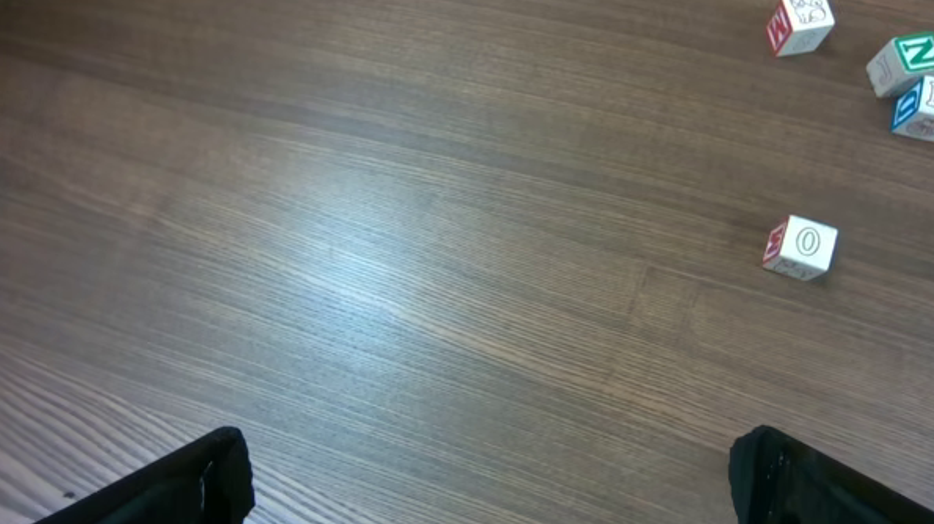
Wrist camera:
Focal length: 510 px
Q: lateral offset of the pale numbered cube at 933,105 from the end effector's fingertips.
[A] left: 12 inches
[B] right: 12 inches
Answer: B
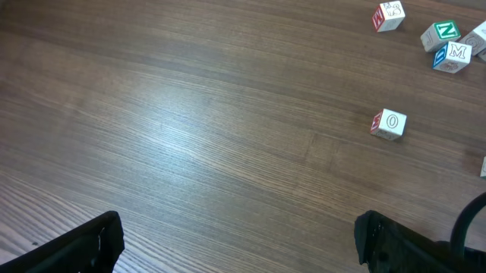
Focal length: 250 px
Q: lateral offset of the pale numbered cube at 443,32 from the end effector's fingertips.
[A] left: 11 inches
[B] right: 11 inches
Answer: B
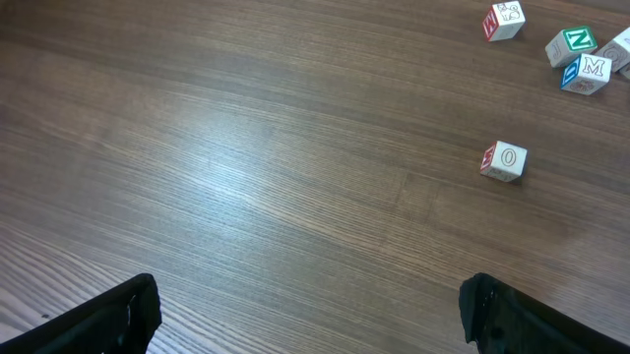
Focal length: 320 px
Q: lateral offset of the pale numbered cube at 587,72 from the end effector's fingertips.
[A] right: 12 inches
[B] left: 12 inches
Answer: A
